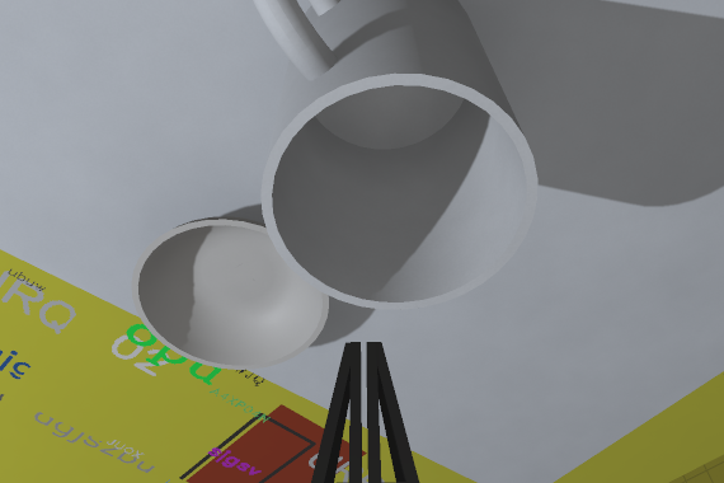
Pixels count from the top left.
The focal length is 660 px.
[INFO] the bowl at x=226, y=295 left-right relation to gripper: left
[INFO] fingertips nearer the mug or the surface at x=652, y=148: the mug
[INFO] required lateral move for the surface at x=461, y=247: right
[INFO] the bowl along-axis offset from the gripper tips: 17 cm
